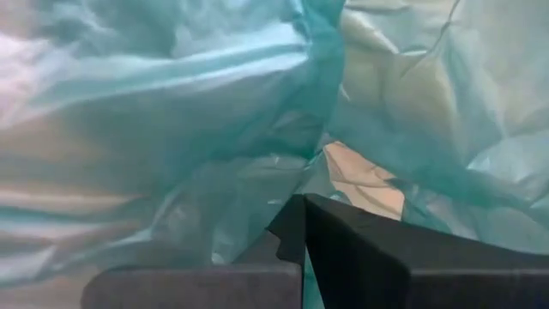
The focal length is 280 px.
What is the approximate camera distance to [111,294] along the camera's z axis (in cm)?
3.9

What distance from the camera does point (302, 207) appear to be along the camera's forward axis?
0.09 metres

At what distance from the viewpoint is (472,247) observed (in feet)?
0.17

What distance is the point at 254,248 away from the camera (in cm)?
6.5

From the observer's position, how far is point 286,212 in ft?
0.29

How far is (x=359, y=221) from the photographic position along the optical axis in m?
0.07

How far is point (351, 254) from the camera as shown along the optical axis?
6.2cm

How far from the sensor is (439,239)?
57mm
